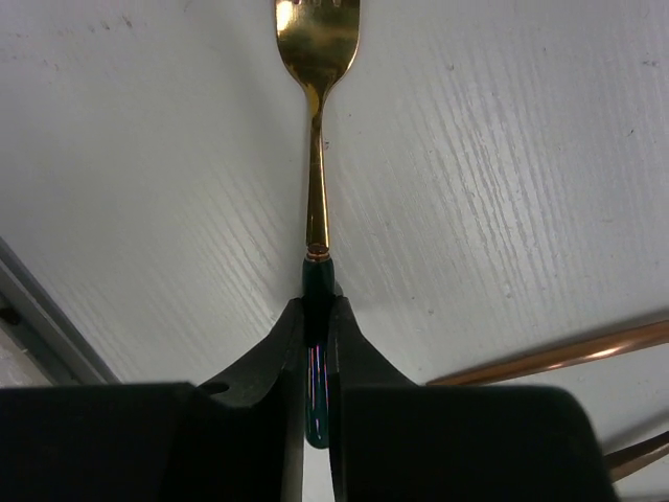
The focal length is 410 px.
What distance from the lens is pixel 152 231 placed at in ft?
0.465

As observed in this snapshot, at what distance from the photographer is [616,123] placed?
0.127m

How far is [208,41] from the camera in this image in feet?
0.390

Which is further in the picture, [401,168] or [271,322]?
[271,322]

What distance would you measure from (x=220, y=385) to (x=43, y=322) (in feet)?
0.404

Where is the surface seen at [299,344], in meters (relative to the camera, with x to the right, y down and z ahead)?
(-0.009, 0.022, 0.103)

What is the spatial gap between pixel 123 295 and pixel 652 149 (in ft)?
0.612

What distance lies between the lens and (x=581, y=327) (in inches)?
6.11

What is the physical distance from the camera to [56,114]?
5.00 inches

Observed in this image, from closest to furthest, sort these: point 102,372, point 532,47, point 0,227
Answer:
point 532,47, point 0,227, point 102,372

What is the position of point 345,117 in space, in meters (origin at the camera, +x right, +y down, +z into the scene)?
(0.003, -0.042, 0.127)

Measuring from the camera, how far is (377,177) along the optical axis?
0.134m

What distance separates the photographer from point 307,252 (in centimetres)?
14.1

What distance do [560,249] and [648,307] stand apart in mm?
45

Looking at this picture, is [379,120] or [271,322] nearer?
[379,120]

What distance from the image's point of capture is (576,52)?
0.119 metres

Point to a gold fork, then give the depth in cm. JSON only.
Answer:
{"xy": [316, 126], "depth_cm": 12.5}

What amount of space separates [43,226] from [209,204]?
0.060m
